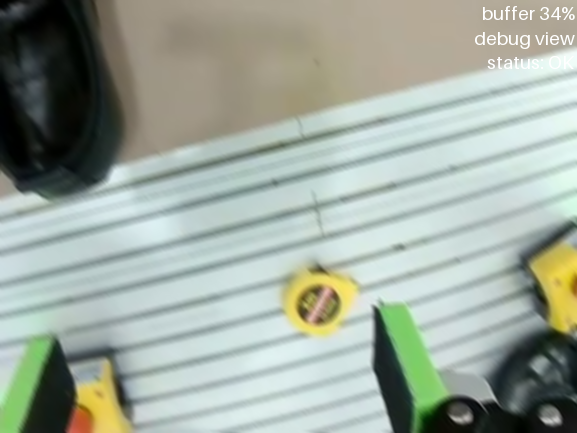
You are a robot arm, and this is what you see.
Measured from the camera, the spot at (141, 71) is 308 mm away.
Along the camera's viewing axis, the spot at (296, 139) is 478 mm out.
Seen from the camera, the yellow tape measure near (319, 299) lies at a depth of 501 mm.
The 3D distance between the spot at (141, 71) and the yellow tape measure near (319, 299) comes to 273 mm.
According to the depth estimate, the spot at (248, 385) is 541 mm from the camera.
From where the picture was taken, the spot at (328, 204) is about 500 mm away.
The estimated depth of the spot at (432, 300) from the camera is 548 mm.
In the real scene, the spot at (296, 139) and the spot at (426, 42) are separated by 171 mm, point to point.
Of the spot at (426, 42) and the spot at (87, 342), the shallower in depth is the spot at (426, 42).
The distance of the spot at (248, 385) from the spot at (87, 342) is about 162 mm.
